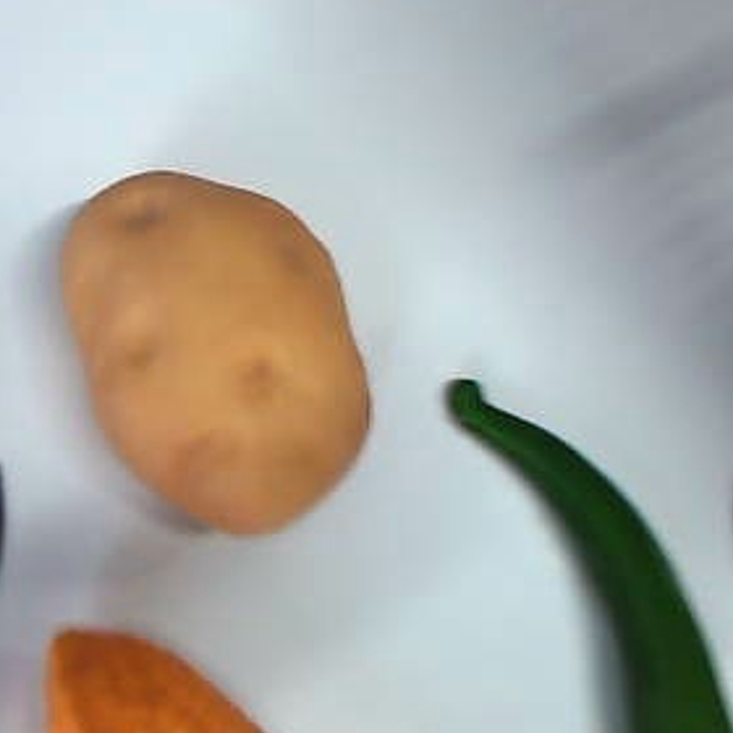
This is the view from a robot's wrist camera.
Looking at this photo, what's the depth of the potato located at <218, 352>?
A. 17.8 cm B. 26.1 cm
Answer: B. 26.1 cm
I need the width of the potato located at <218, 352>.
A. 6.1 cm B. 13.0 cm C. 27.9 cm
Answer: A. 6.1 cm
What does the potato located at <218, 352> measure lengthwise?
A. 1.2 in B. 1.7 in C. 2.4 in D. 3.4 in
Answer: D. 3.4 in
